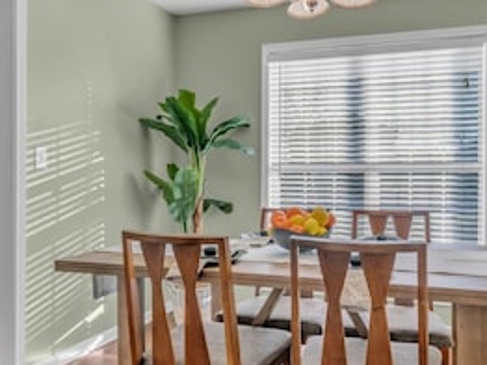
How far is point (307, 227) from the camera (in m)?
2.098
